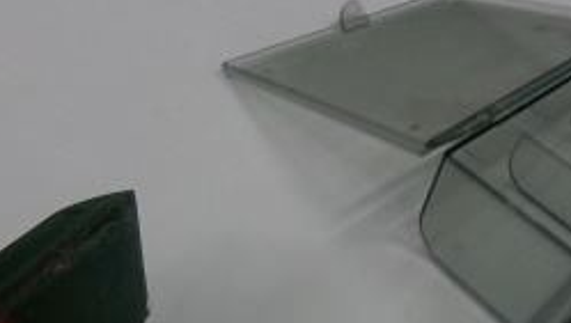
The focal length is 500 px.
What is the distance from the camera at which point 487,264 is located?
6.49 inches

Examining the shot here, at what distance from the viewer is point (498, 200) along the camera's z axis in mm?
146

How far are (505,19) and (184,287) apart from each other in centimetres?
27.3

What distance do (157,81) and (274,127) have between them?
6.1 centimetres

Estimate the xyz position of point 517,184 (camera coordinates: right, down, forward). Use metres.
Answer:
(0.102, 0.010, 0.209)

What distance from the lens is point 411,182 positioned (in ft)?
0.685

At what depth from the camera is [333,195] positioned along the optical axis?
0.200 metres

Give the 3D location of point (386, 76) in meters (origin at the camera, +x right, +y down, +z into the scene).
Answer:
(0.054, -0.045, 0.262)

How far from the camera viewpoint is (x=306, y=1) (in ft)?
1.023

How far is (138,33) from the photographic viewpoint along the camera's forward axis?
271 millimetres

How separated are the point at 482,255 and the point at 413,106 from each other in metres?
0.101

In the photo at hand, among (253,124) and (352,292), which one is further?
(253,124)

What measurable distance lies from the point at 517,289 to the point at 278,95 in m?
0.138

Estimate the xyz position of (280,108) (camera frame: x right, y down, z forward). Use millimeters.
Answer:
(-1, -24, 237)

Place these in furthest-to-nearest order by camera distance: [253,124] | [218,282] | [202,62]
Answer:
1. [202,62]
2. [253,124]
3. [218,282]

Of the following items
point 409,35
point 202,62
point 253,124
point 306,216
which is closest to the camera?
point 306,216

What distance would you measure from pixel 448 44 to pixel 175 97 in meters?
0.162

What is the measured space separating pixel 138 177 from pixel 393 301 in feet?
0.354

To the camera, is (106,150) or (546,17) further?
(546,17)

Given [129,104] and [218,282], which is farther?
[129,104]

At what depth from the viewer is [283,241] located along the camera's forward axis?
183mm

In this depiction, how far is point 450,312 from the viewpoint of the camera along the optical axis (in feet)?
0.543

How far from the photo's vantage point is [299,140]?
222 millimetres
